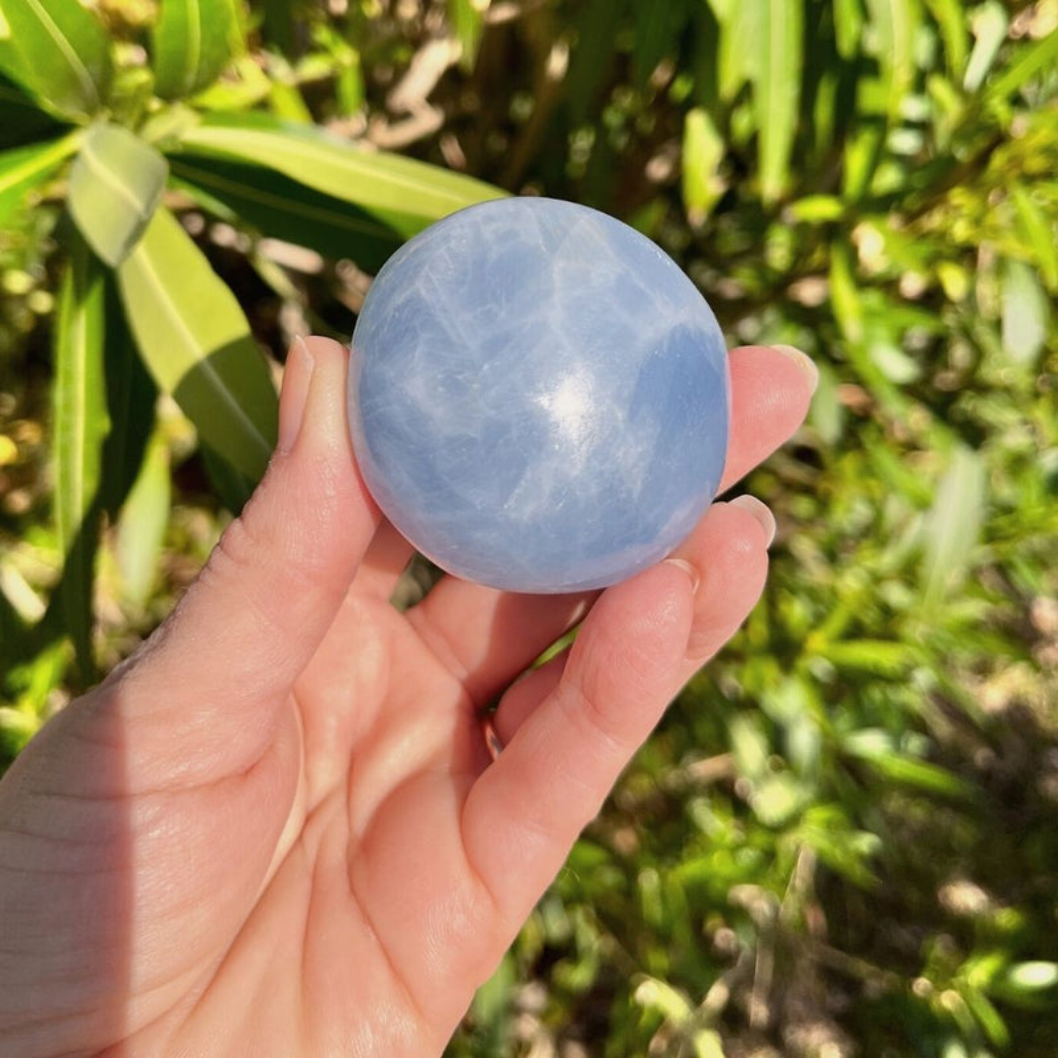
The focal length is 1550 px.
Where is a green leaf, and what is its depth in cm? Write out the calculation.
Pixel: (81, 441)
Edges: (81, 242), (85, 679)
Apparent span = sqrt((85 - 81)**2 + (679 - 242)**2) = 437 px
Actual span ~ 7.9 cm
Distance from the camera = focal length * actual span / apparent span = 1550 * 7.9 / 437 = 28.0 cm
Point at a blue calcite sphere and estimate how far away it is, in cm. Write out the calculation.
Pixel: (537, 397)
Edges: (439, 222), (638, 569)
Apparent span = sqrt((638 - 439)**2 + (569 - 222)**2) = 400 px
Actual span ~ 5.7 cm
Distance from the camera = focal length * actual span / apparent span = 1550 * 5.7 / 400 = 22.1 cm
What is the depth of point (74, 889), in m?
0.233
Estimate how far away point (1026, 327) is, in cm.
31.2
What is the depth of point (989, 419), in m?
0.357
